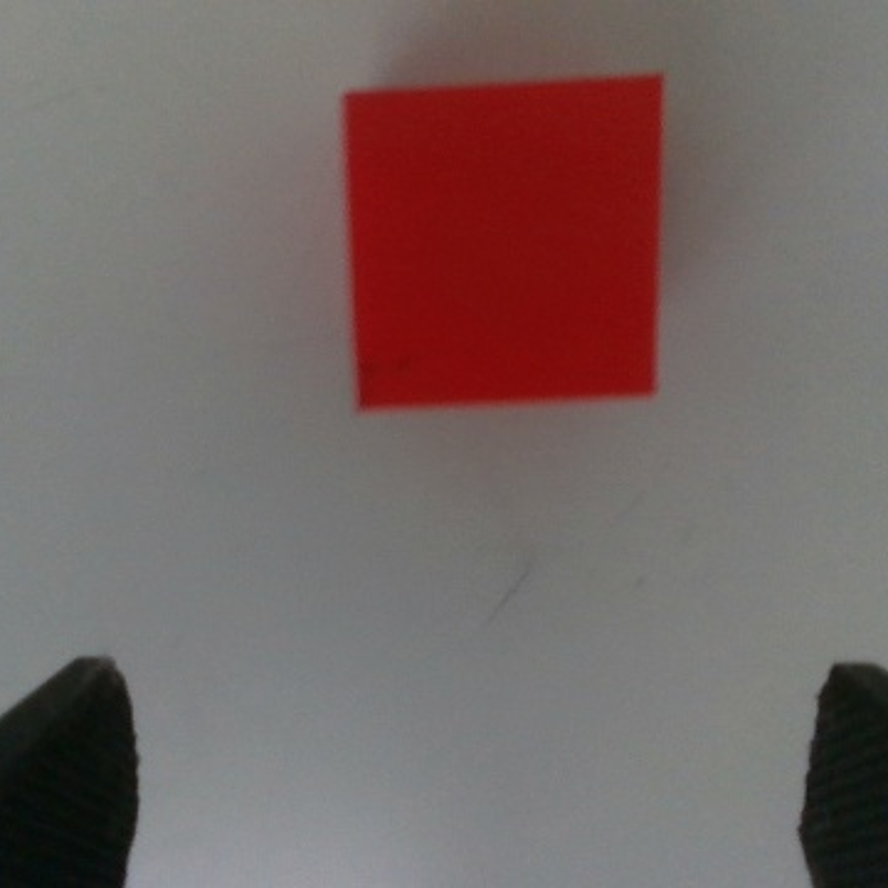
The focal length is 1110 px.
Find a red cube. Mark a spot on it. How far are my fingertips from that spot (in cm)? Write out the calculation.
Where the fingertips would meet: at (464, 750), depth: about 11.9 cm
Red cube: at (504, 238), depth: about 17.2 cm
Forward = object depth - fingertip depth = 17.2 - 11.9 = 5.3 cm
Right of the fingertips: about 0.9 cm
Down from the fingertips: about -6.5 cm
Total distance = sqrt(forward^2 + right^2 + down^2) = sqrt(5.3^2 + 0.9^2 + (-6.5)^2) = 8.4 cm
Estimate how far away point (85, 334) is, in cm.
22.6
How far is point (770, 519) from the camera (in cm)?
23.3
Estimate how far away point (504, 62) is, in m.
0.214
